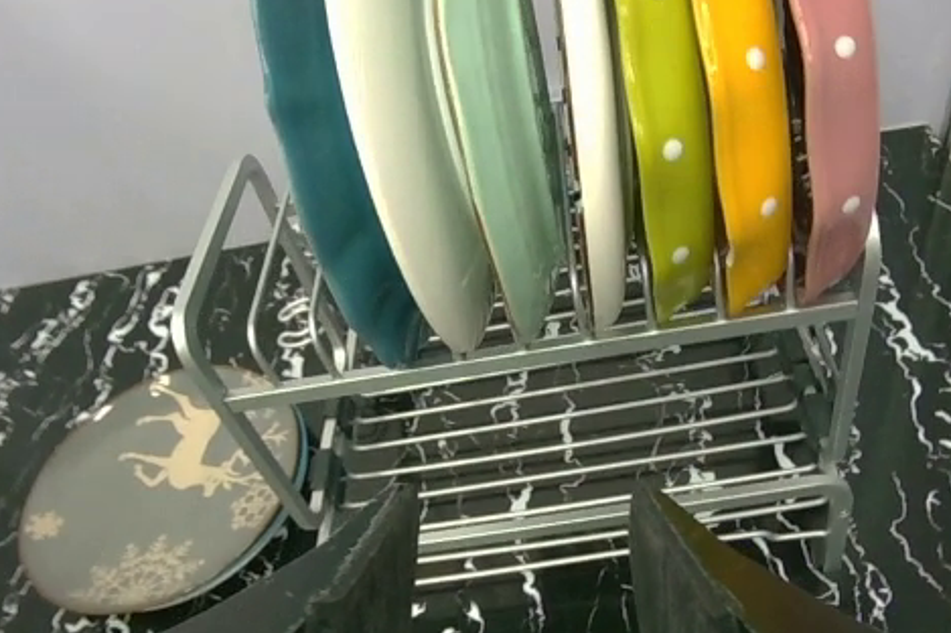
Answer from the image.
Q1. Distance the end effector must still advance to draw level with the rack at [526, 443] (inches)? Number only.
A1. 10.5

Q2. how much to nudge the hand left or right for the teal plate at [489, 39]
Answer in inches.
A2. left by 0.4

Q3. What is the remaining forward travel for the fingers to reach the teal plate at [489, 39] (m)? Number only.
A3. 0.172

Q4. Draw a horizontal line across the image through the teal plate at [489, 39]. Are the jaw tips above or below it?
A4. below

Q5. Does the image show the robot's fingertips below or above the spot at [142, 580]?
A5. above

